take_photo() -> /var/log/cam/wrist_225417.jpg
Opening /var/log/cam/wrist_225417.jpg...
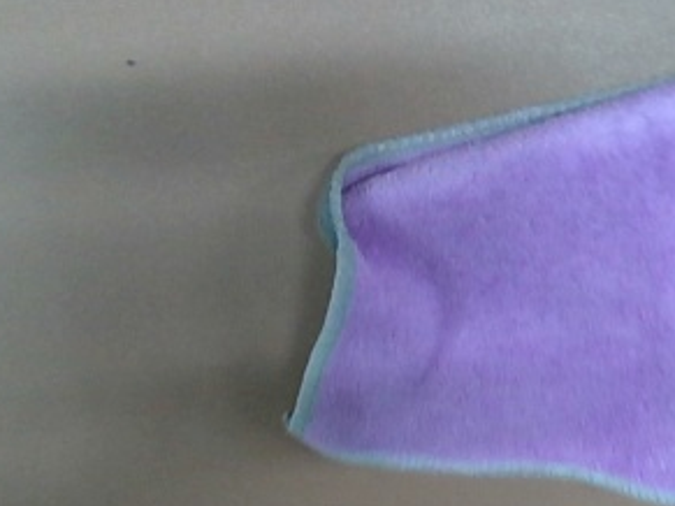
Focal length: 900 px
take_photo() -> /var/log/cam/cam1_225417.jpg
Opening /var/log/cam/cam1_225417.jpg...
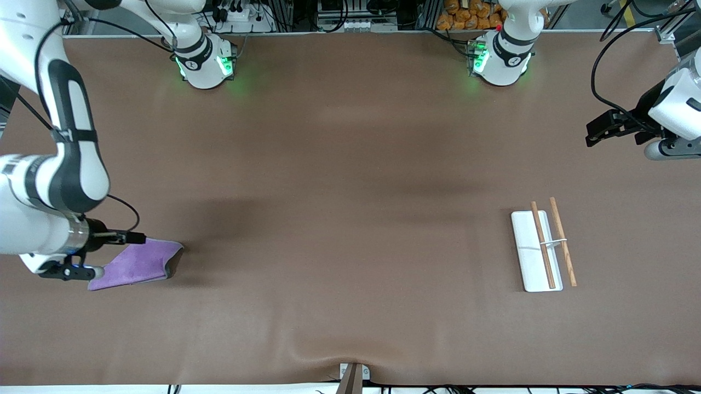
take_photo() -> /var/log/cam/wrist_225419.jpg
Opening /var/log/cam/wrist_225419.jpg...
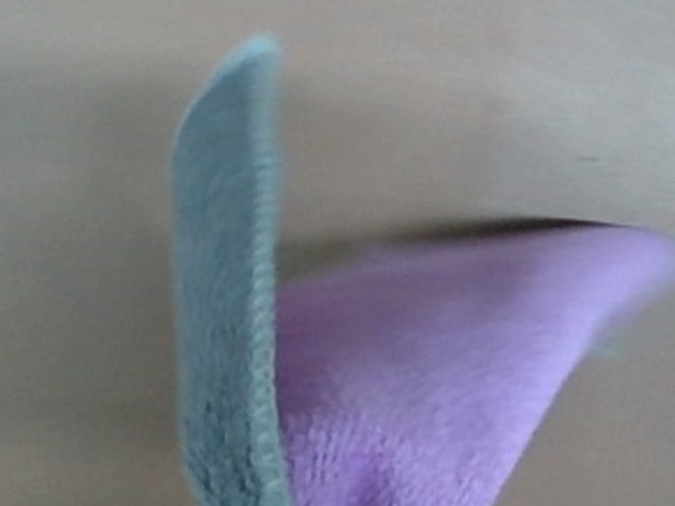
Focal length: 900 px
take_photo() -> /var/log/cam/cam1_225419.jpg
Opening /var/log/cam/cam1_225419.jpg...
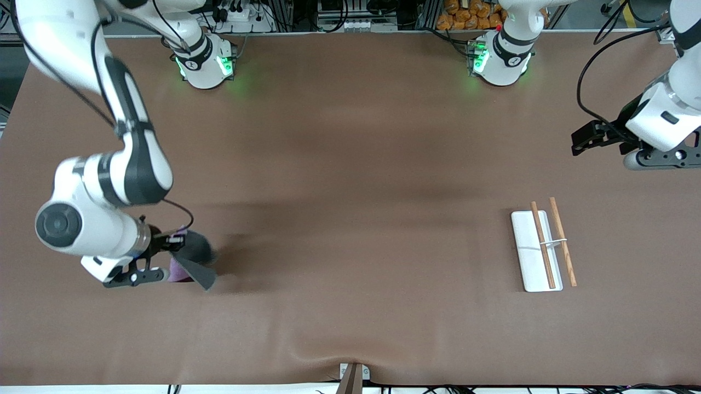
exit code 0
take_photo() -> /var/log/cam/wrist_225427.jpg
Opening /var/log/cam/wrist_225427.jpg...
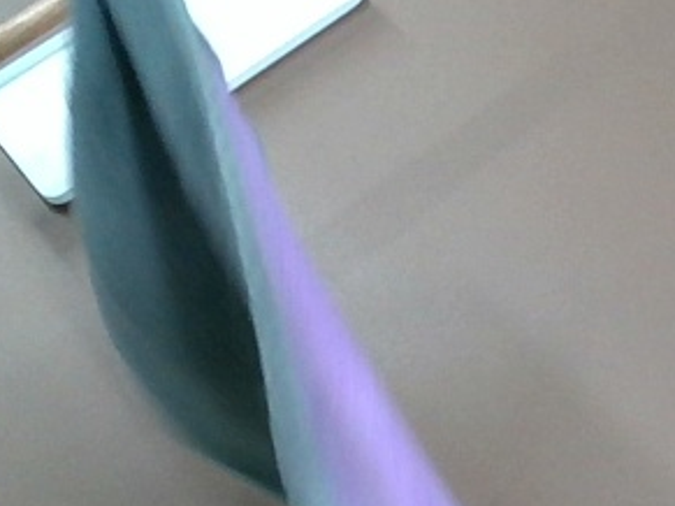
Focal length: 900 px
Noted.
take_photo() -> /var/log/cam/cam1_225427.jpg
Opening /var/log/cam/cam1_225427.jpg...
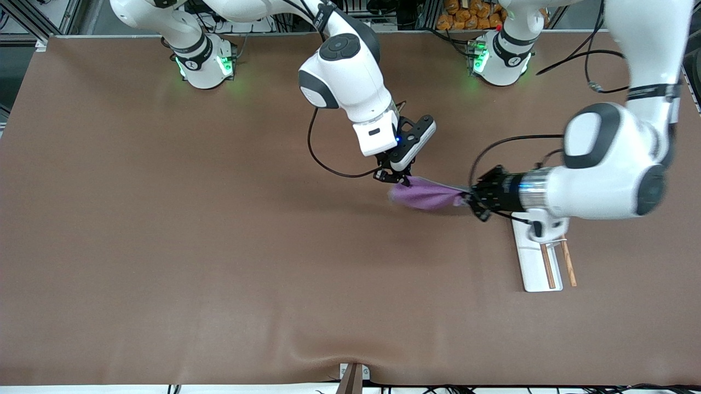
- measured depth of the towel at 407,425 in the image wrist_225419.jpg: 19 cm.
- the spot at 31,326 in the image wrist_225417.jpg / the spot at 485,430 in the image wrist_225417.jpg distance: 16 cm.
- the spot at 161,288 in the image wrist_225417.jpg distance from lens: 31 cm.
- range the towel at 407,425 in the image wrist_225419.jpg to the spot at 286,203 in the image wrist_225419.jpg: 15 cm.
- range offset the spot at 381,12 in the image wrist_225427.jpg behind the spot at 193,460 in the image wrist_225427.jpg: 13 cm.
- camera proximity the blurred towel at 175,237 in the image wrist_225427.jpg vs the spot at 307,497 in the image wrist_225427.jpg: The spot at 307,497 in the image wrist_225427.jpg.
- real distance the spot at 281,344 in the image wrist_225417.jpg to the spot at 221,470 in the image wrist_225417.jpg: 5 cm.
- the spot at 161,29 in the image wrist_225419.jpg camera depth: 33 cm.
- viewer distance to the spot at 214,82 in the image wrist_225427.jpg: 20 cm.
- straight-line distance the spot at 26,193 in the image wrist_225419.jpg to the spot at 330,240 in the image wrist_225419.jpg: 11 cm.
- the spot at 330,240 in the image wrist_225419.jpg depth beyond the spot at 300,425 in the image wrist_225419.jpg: 16 cm.
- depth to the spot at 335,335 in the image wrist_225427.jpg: 19 cm.
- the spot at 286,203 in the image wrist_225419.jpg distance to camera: 33 cm.
